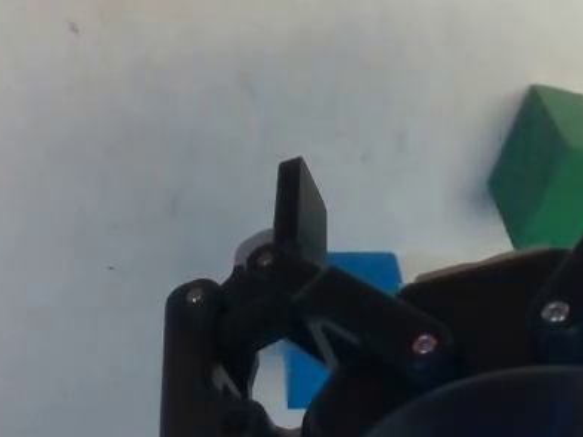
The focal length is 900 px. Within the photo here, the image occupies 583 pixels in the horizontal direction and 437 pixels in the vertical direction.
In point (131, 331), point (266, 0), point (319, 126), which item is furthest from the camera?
point (131, 331)

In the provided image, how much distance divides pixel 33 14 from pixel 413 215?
0.172 metres

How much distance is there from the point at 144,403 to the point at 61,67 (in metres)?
0.182

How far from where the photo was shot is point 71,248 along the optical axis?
1.288 ft

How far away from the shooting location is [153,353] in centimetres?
43.1

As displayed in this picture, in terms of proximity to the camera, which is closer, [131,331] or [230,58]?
[230,58]

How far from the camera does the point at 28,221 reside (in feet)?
1.261

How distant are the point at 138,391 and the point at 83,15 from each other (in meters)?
0.193

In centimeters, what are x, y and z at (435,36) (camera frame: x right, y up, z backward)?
(5.5, 6.9, -34.3)

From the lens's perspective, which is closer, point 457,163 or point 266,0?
point 266,0

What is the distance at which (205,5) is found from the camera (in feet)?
1.093

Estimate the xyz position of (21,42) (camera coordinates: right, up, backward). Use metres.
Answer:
(-0.098, 0.064, -0.339)

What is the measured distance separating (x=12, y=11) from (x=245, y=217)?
12.1 cm

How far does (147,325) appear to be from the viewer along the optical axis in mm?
420

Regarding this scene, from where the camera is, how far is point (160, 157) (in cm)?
36.9

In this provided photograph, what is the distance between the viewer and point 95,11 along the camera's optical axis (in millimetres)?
333

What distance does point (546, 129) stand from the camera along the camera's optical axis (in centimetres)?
33.4

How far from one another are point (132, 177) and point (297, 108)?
0.242ft

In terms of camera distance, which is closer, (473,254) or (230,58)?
(230,58)

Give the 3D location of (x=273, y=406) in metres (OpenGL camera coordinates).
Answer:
(-0.009, -0.096, -0.456)

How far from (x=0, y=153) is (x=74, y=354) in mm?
111

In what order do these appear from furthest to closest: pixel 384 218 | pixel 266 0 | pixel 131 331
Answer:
pixel 131 331 > pixel 384 218 > pixel 266 0

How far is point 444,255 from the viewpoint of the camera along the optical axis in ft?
1.328
